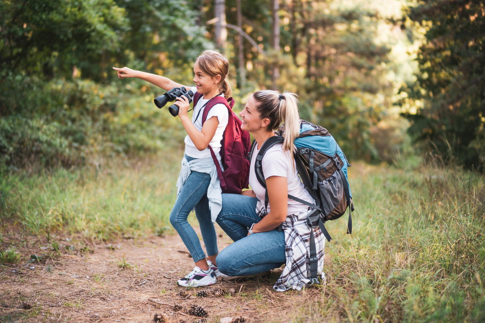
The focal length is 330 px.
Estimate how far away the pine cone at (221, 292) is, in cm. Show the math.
Opposite edges: (213, 294), (227, 291)
Real span ~ 11.4 cm
Span in the image = sqrt((227 - 213)**2 + (294 - 291)**2) = 14 px
Depth = focal length * real span / span in the image = 330 * 11.4 / 14 = 268.7 cm
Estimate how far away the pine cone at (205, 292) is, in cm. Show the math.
Opposite edges: (196, 295), (213, 291)
Real span ~ 14.7 cm
Span in the image = sqrt((213 - 196)**2 + (295 - 291)**2) = 17 px
Depth = focal length * real span / span in the image = 330 * 14.7 / 17 = 285.4 cm
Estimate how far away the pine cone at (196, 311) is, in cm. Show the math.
Opposite edges: (189, 309), (207, 313)
Real span ~ 13.6 cm
Span in the image = sqrt((207 - 189)**2 + (313 - 309)**2) = 18 px
Depth = focal length * real span / span in the image = 330 * 13.6 / 18 = 249.3 cm
